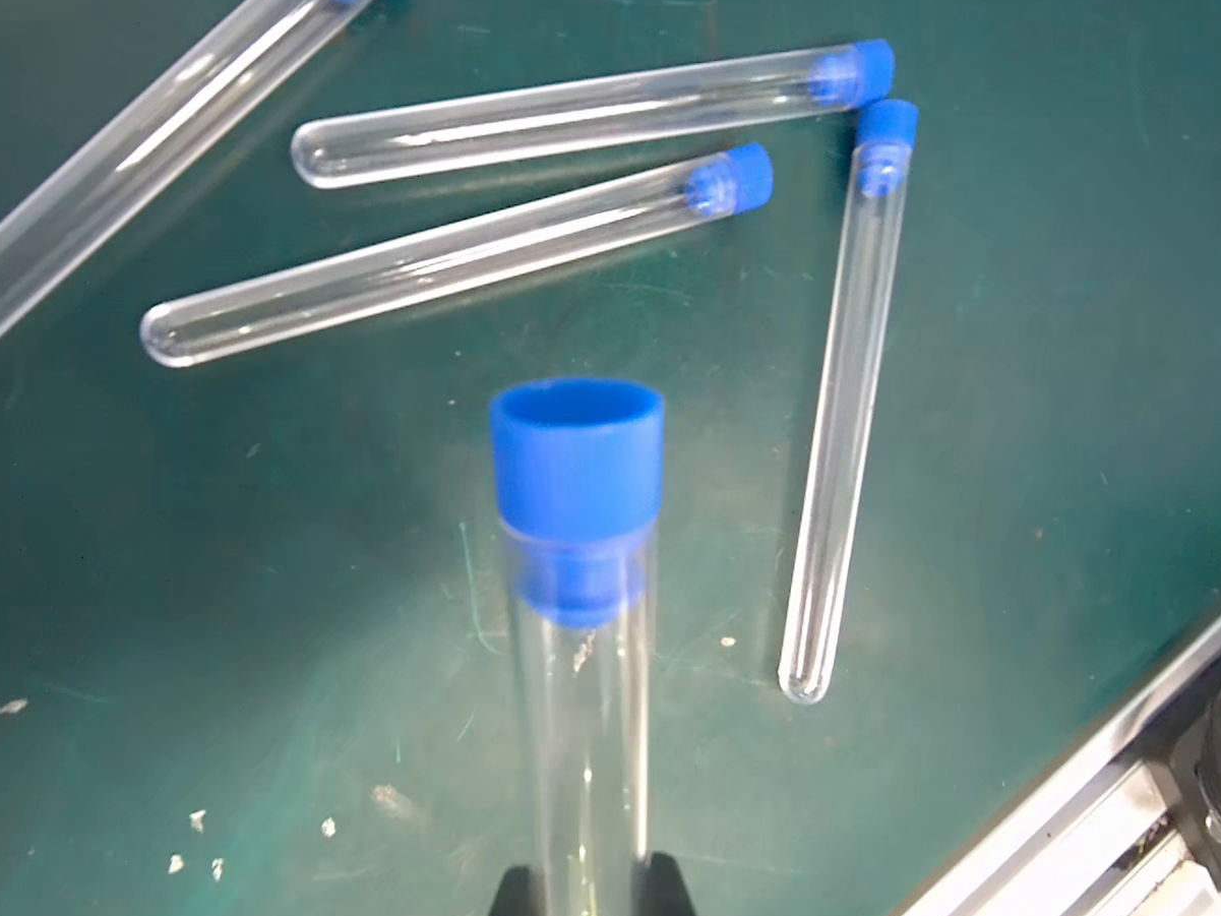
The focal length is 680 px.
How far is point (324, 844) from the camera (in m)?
0.177
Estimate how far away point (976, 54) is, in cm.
20.6
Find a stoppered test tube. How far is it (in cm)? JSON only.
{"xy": [470, 132], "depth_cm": 17.4}
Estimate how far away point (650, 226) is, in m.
0.186
